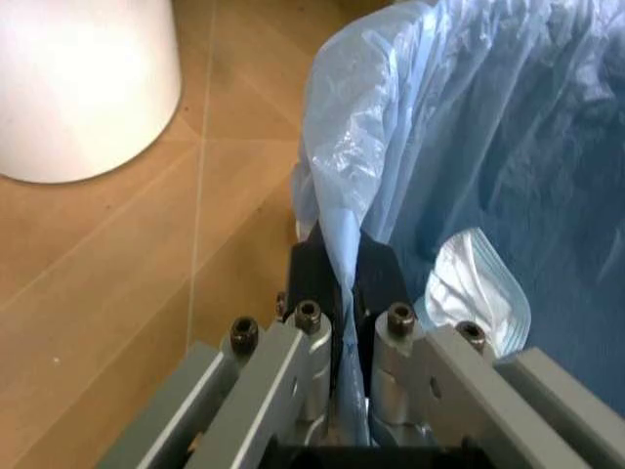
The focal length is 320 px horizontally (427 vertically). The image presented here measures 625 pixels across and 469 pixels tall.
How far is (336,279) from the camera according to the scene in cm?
10.3

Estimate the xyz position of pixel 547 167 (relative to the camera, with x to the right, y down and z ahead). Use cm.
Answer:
(14.5, -3.2, 19.2)

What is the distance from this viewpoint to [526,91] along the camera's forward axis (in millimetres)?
171

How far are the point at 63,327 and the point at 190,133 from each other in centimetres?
29.8

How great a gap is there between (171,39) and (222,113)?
0.134 meters

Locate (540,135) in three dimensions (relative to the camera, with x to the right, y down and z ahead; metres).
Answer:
(0.134, -0.044, 0.183)

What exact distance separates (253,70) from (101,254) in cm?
39.3

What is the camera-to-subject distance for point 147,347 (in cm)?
41.5

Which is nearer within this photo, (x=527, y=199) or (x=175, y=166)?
(x=527, y=199)

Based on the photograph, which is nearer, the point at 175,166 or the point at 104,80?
the point at 104,80

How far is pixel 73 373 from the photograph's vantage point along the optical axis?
1.282 feet

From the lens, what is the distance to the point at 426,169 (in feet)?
0.659

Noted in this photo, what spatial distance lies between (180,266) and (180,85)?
253 millimetres

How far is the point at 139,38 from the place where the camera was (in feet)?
1.372

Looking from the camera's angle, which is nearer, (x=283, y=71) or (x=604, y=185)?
(x=604, y=185)

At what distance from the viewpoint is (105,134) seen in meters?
0.458

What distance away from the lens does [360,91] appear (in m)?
0.109

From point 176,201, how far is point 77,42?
199 millimetres

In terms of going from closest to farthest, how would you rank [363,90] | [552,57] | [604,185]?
[363,90], [552,57], [604,185]

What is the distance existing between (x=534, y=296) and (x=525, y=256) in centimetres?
2.5

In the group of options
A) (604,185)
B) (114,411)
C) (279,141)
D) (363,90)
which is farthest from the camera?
(279,141)

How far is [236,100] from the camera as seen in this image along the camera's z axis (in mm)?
619

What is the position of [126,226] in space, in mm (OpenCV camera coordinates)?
(-279, -12, 480)
